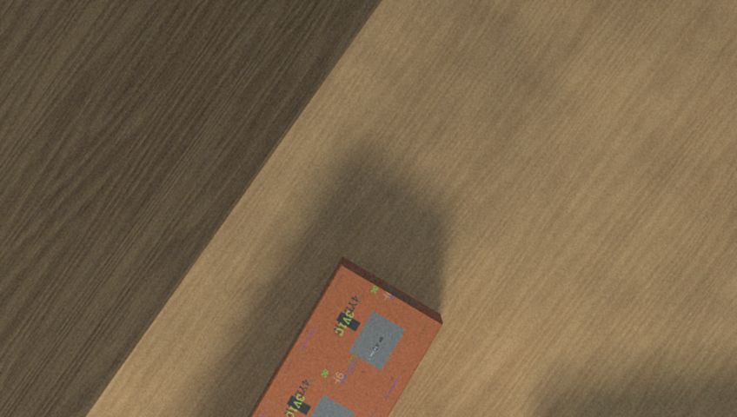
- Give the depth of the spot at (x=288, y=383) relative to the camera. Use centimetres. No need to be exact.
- 167 cm
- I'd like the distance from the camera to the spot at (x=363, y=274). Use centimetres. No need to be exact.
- 169 cm
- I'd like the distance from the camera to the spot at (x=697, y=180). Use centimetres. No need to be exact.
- 173 cm
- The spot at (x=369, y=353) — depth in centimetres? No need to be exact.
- 167 cm
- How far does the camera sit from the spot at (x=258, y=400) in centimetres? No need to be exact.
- 170 cm
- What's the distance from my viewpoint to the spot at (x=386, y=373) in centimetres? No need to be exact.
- 167 cm
